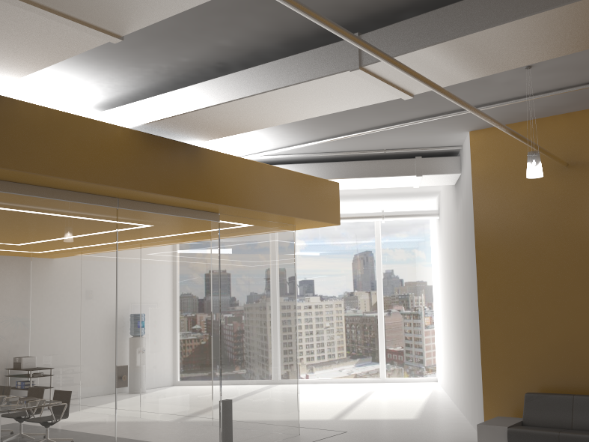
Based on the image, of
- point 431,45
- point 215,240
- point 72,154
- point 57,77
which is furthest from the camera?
point 215,240

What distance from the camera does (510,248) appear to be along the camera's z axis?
9.30 metres

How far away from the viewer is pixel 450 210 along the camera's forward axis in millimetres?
12694

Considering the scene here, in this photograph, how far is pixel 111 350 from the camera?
25.0 feet

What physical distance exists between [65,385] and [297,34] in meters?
4.37

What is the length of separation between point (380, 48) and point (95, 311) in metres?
4.27

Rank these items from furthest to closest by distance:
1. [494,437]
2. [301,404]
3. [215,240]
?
[301,404]
[215,240]
[494,437]

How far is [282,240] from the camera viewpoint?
1034 centimetres

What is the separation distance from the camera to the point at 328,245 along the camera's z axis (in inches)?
710

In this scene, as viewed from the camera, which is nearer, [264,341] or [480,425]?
[480,425]

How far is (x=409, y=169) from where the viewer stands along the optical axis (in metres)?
11.1

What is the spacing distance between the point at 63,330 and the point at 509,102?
5.97 metres

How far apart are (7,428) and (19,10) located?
4.02 meters

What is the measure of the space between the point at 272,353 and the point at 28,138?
193 inches

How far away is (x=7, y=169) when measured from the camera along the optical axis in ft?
20.8

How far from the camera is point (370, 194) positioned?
14953 mm

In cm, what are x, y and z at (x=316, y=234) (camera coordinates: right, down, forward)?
(60, 38, 1811)

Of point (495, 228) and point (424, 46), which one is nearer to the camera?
point (424, 46)

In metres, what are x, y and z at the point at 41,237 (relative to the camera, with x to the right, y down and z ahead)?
(-2.67, 0.17, 7.08)

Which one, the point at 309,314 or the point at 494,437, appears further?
the point at 309,314

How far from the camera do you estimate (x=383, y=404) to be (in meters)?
13.3

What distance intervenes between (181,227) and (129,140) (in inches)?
62.2

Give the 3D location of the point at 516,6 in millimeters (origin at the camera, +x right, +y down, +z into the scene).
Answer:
(1683, -1627, 5054)
